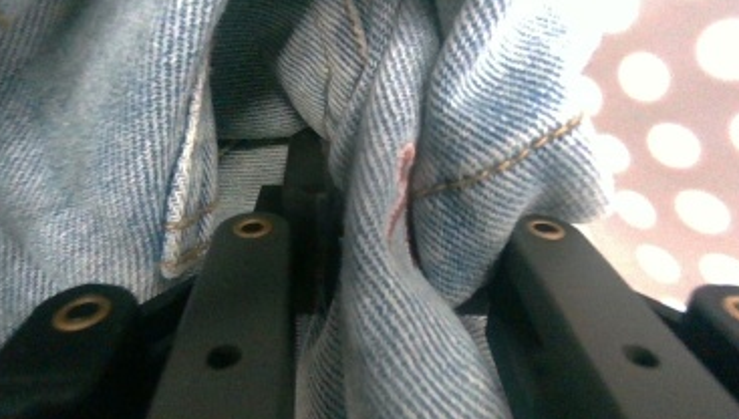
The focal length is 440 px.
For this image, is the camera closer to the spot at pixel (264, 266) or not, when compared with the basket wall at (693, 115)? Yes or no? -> yes
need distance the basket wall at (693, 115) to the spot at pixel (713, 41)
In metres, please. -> approximately 0.023 m
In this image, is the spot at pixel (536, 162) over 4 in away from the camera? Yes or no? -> no
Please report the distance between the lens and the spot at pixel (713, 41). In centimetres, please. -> approximately 14.1 cm
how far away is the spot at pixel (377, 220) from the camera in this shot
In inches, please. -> approximately 2.9 in
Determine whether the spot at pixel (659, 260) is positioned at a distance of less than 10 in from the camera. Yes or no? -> yes
